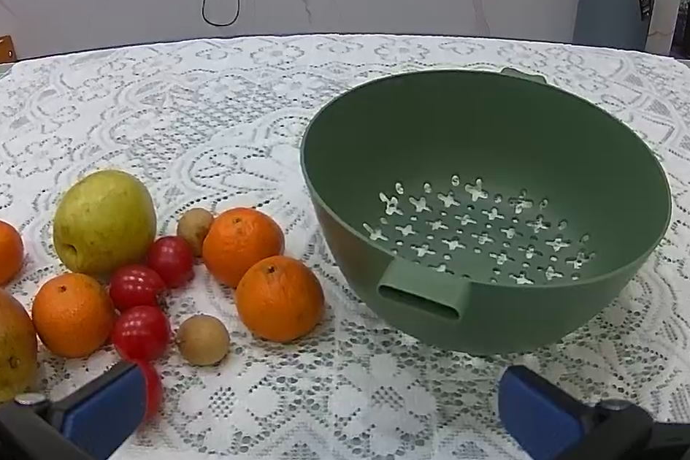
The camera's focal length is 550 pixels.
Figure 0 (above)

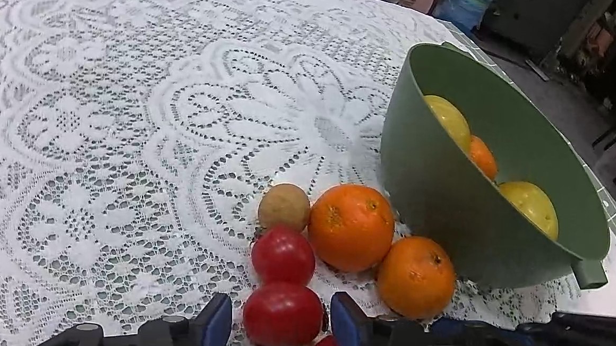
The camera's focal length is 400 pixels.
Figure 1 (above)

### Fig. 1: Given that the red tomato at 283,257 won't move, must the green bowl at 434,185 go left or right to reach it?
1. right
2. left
2

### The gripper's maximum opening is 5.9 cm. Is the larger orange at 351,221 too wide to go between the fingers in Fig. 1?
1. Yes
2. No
2

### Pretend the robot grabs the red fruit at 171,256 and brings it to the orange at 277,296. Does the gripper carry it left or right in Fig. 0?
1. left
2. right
2

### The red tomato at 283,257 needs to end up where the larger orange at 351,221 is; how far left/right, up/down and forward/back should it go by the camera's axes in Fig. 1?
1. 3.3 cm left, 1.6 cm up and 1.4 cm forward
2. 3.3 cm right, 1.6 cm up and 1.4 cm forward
2

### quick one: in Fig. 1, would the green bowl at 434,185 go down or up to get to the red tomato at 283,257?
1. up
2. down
2

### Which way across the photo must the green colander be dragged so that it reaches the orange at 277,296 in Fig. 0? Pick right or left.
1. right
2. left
2

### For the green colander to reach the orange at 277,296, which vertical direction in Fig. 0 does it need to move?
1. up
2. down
2

